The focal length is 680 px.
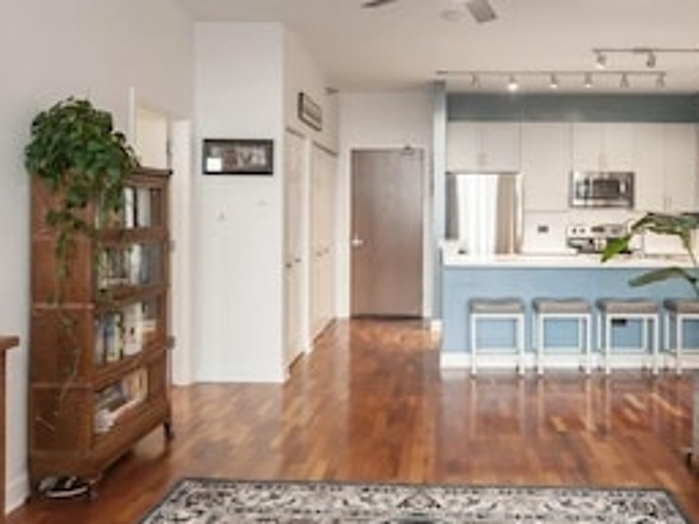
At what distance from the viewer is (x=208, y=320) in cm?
538

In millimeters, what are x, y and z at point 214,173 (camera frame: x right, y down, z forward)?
(-977, -708, 5224)

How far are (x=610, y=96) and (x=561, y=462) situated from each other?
16.8 ft

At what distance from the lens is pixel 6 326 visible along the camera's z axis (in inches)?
127

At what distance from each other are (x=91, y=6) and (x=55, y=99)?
0.63 metres

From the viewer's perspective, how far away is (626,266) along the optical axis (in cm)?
538

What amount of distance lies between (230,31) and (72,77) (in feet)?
6.01

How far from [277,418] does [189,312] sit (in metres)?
1.26

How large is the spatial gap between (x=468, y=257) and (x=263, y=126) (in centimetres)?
196

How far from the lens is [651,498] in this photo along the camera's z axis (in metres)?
3.06

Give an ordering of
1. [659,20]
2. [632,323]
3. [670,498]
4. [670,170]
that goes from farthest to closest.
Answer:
[670,170]
[632,323]
[659,20]
[670,498]

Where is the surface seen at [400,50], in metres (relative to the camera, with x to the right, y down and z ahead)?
(0.48, -1.91, 5.84)

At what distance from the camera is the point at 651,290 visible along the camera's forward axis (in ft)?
18.4

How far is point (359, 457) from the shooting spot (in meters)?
3.73

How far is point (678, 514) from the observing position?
9.48ft

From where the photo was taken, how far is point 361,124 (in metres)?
8.03

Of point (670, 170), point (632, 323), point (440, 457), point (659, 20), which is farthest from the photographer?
point (670, 170)

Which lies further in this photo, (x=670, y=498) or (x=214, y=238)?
(x=214, y=238)

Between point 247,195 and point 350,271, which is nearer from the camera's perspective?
point 247,195

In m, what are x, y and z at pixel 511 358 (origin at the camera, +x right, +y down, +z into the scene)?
(1.39, 0.77, 5.65)

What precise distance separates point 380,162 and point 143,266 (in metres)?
4.66

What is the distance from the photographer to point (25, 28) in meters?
3.17
